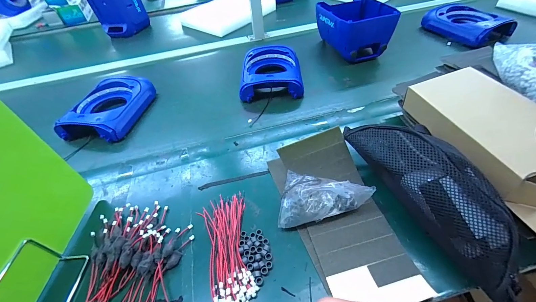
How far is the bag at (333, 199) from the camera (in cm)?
38.2
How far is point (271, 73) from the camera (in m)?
0.669
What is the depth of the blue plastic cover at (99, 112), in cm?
65.2
